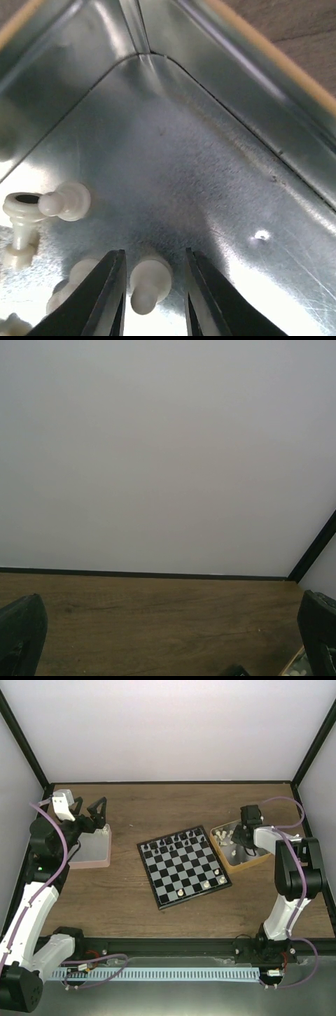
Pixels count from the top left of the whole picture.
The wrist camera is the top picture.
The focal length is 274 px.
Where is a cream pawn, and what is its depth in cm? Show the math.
Location: (150, 284)
Endpoints: (150, 256), (150, 311)
Span in pixels = 311 − 256 = 55 px
True span ≈ 2.1 cm
Depth = focal length × true span ÷ span in pixels = 274 × 2.1 ÷ 55 = 10.5 cm
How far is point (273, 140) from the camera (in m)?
0.10
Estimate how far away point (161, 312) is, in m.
0.11
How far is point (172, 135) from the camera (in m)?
0.11
